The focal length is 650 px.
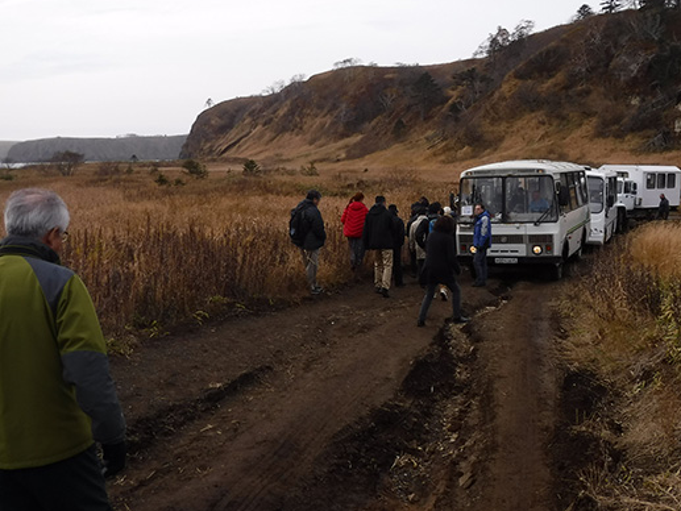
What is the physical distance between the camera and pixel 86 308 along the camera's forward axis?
3.00 metres

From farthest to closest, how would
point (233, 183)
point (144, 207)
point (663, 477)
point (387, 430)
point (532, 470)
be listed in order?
point (233, 183) → point (144, 207) → point (387, 430) → point (532, 470) → point (663, 477)

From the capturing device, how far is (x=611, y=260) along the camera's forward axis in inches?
419

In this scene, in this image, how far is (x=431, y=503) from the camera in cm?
494

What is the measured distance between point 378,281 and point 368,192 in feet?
62.4

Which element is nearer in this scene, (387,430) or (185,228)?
(387,430)

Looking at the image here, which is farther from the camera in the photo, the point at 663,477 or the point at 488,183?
the point at 488,183

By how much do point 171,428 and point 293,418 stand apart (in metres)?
1.09

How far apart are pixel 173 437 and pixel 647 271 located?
667 cm

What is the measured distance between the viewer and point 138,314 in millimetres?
9008

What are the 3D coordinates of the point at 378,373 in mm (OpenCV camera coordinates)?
(445, 1357, 7597)

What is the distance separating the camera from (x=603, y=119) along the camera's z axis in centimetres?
7016

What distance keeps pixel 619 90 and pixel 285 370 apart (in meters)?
76.4

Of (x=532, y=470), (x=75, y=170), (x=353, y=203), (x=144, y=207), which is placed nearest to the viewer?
(x=532, y=470)

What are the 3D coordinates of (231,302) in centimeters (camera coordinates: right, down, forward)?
(-172, 73, 1044)

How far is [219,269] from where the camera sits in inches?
412

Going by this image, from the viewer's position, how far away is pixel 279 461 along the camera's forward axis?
212 inches

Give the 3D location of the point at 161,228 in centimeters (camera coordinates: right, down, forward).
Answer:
(-354, -54, 1312)

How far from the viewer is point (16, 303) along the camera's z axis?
2.93 meters

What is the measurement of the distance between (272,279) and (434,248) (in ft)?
9.86

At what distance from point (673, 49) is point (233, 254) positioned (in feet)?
239

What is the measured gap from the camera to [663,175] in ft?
100

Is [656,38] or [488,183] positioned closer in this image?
[488,183]
